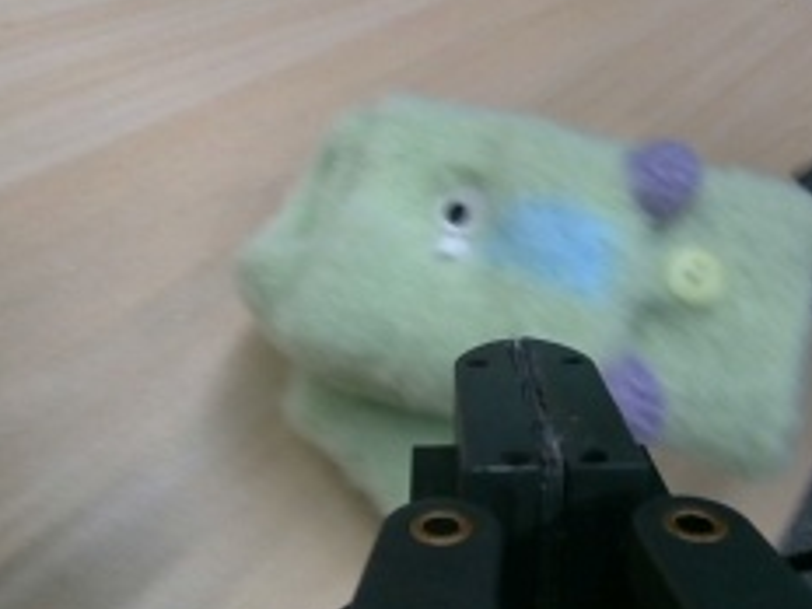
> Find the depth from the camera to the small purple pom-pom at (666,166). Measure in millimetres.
140 millimetres
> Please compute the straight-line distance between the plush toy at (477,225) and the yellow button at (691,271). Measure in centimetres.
3.9 centimetres
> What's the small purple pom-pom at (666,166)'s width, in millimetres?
12 millimetres
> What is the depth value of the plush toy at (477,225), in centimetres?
14.0 centimetres
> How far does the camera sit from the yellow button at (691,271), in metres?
0.136 metres
